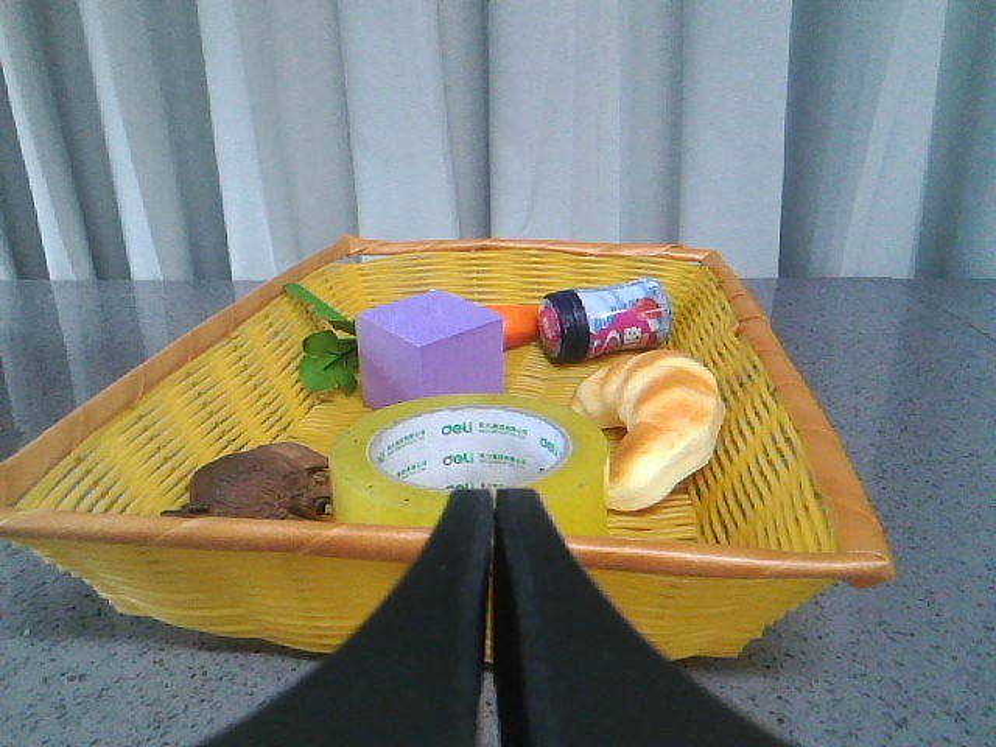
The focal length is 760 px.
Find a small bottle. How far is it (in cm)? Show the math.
Location: (585, 322)
Edge pixels: (540, 330), (671, 309)
Size in pixels = sqrt((671 - 540)^2 + (330 - 309)^2) = 133 px
Actual size ≈ 8.6 cm
Depth = focal length * actual size / size in pixels = 760 * 8.6 / 133 = 49.1 cm
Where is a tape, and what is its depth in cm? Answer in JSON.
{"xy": [399, 459], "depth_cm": 32.6}
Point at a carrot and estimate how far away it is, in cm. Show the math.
Location: (520, 318)
Edge pixels: (512, 304), (512, 347)
Size in pixels = 347 - 304 = 43 px
Actual size ≈ 3.1 cm
Depth = focal length * actual size / size in pixels = 760 * 3.1 / 43 = 54.8 cm
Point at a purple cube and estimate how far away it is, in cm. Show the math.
Location: (430, 343)
Edge pixels: (359, 355), (501, 337)
Size in pixels = sqrt((501 - 359)^2 + (355 - 337)^2) = 143 px
Actual size ≈ 8.1 cm
Depth = focal length * actual size / size in pixels = 760 * 8.1 / 143 = 43.0 cm
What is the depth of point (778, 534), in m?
0.27
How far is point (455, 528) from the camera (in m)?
0.10
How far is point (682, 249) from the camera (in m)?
0.55
